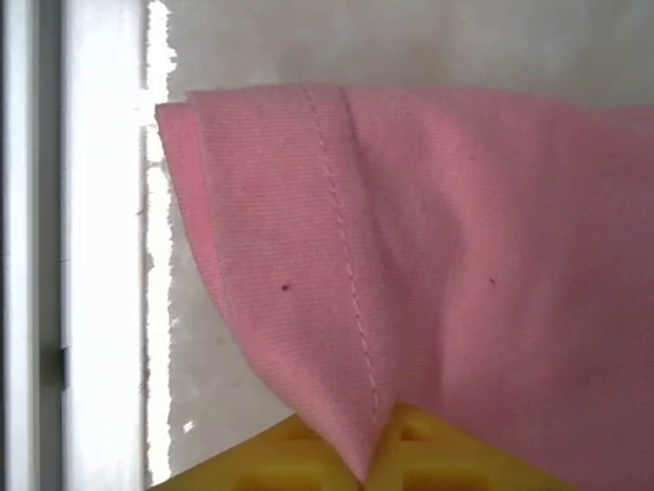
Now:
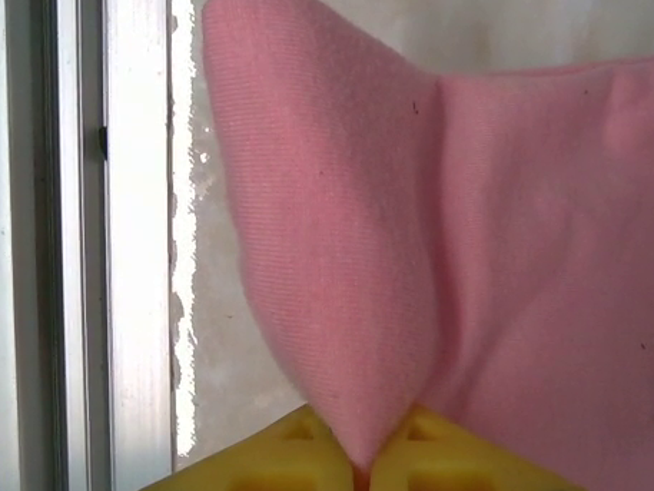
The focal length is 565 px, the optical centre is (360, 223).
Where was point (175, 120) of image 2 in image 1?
[153, 383]
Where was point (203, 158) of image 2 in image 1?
[189, 431]
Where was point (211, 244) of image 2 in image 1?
out of view
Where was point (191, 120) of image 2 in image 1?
[173, 384]
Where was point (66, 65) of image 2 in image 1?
[15, 306]
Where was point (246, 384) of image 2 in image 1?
out of view
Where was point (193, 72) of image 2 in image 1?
[177, 325]
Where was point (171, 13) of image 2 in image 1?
[148, 252]
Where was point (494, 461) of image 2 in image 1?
on the gripper
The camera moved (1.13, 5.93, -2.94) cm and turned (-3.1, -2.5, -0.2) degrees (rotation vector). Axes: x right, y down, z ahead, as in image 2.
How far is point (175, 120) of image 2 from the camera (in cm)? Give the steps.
Same point in image 1: (153, 383)
Lens distortion: small
Without the rotation = (153, 383) rotated by (3.1, 2.5, 0.2) degrees = (183, 348)
Disparity in y = 348 - 120 = 228 px
Pixels from centre = 348 - 223 = 125 px
Depth = (focal length * move down - pixels from centre * move ahead) / disparity = (565 * 5.93 - 125 * (-2.94)) / 228 = (3350.45 - (-367.5)) / 228 = 3717.95 / 228 = 16.3 cm
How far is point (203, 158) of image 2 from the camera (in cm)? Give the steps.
Same point in image 1: (189, 431)
Lens distortion: small
Without the rotation = (189, 431) rotated by (3.1, 2.5, 0.2) degrees = (218, 394)
Disparity in y = 394 - 158 = 236 px
Pixels from centre = 394 - 223 = 171 px
Depth = (focal length * move down - pixels from centre * move ahead) / disparity = (565 * 5.93 - 171 * (-2.94)) / 236 = (3350.45 - (-502.74)) / 236 = 3853.19 / 236 = 16.3 cm
